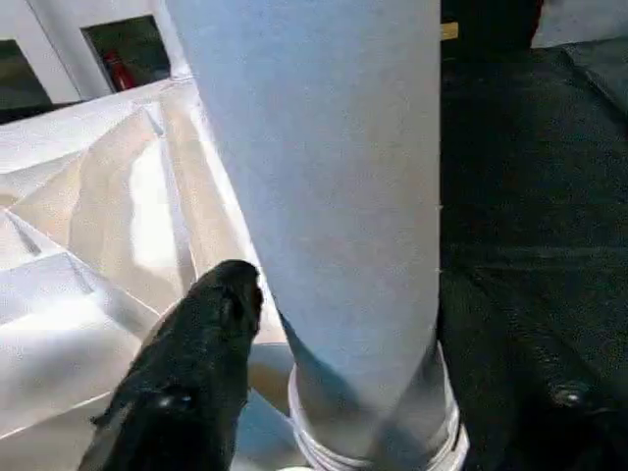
(1) i need the depth for the spot at <599, 358>
Reply in plain English.
Solution: The depth of the spot at <599, 358> is 17.8 cm.
